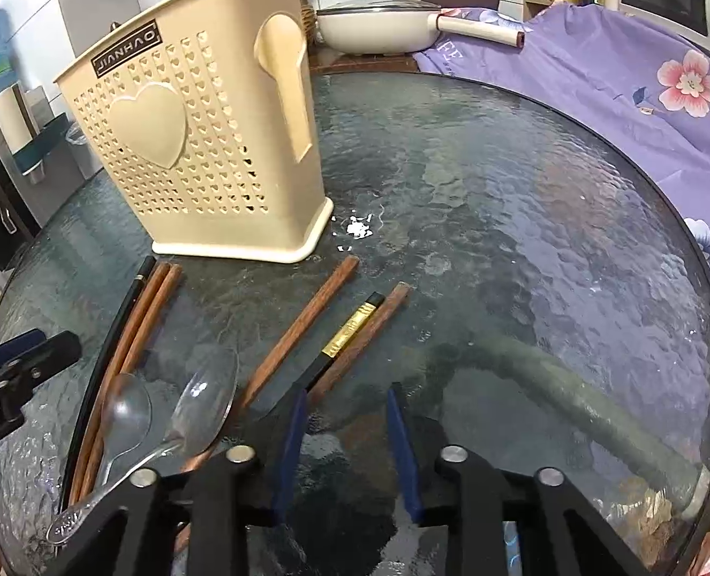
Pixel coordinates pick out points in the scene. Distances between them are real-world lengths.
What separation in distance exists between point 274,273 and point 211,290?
40mm

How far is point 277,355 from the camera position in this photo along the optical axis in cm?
14.8

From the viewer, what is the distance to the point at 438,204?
8.46 inches

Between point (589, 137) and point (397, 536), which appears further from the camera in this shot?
point (589, 137)

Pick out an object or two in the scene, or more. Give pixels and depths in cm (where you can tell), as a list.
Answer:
- round glass table (506, 229)
- purple floral cloth (640, 96)
- beige perforated utensil holder (195, 144): 13.6 cm
- white pan (377, 23)
- black chopstick (120, 325): 17.0 cm
- gold band (350, 331)

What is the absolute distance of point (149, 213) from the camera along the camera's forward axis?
18.6 cm

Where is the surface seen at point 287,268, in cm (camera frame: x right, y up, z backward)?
(-3.9, 1.2, -18.9)

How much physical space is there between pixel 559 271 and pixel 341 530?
0.176m

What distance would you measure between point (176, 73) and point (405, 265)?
5.97 inches

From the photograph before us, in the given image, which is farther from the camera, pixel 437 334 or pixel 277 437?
pixel 437 334

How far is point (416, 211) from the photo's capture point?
211 millimetres

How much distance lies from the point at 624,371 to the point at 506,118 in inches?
12.33

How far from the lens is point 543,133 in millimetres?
293

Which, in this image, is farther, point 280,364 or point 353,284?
point 353,284

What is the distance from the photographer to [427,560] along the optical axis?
0.288ft

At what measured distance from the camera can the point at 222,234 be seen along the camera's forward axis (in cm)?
18.7

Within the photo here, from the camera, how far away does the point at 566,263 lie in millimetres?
172

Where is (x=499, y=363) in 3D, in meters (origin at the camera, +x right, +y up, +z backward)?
(0.066, -0.034, -0.138)
